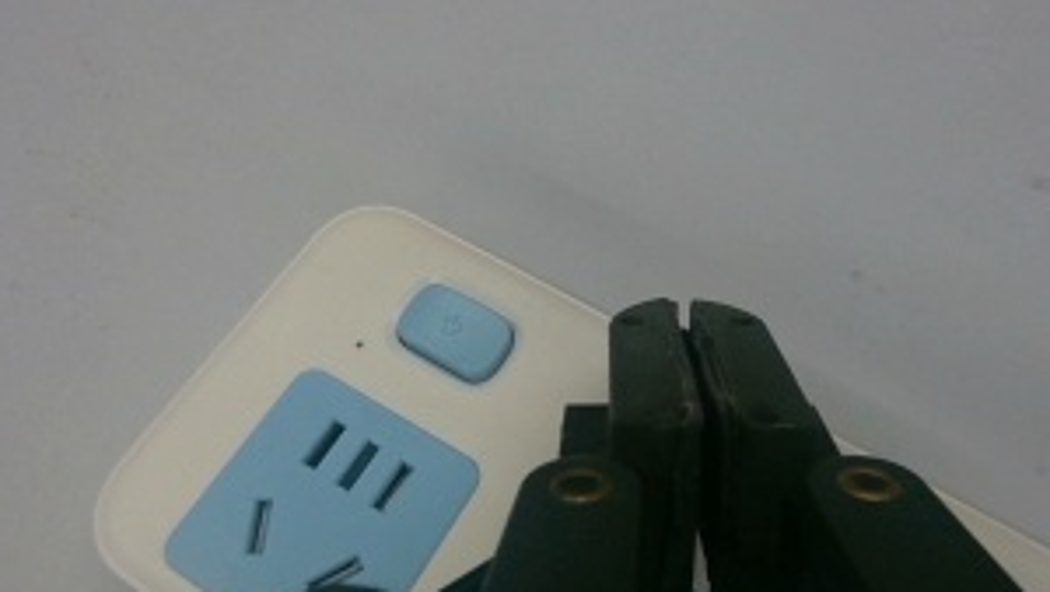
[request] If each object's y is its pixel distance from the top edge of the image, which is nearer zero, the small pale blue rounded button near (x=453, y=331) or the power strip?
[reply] the small pale blue rounded button
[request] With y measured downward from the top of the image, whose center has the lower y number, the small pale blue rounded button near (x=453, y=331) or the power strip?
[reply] the small pale blue rounded button
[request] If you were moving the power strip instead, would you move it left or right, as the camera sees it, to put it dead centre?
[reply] right
